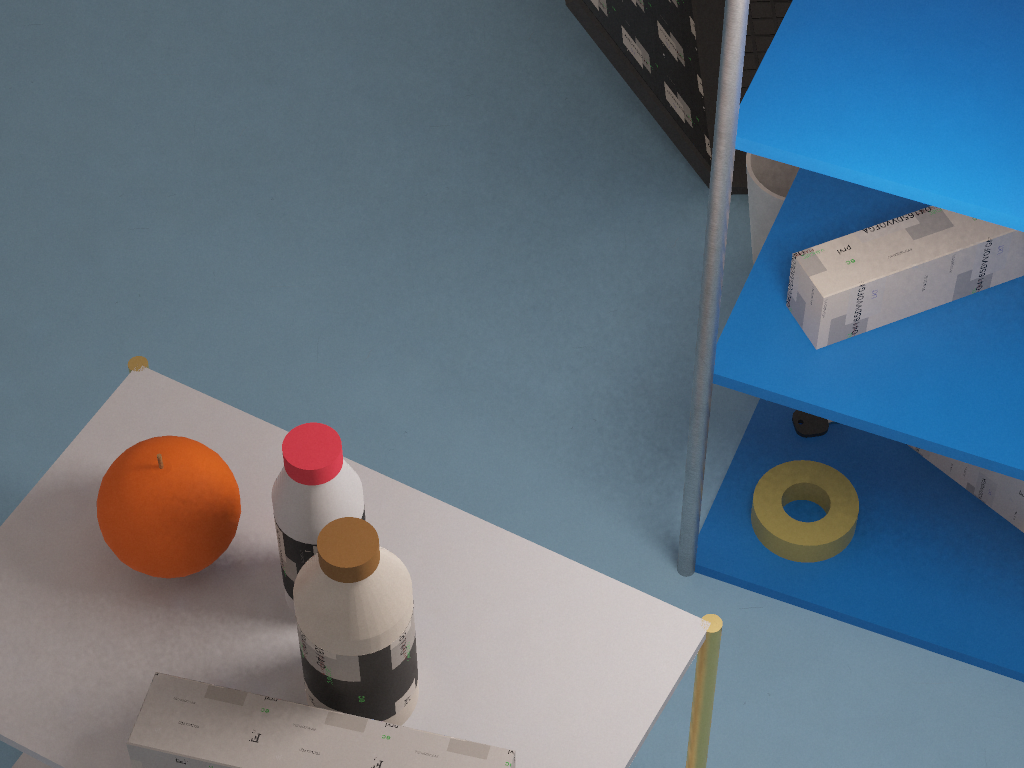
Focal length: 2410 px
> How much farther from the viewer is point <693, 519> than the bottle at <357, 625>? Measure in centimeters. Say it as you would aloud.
thirty-four centimetres
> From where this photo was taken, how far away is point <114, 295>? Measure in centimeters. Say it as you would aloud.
one hundred seventy-one centimetres
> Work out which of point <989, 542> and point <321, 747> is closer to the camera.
point <321, 747>
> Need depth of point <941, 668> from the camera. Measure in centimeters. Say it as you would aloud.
one hundred fifty-two centimetres
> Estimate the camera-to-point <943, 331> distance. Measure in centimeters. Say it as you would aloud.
one hundred forty-two centimetres
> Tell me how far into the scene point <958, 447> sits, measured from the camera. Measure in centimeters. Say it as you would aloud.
one hundred thirty-seven centimetres
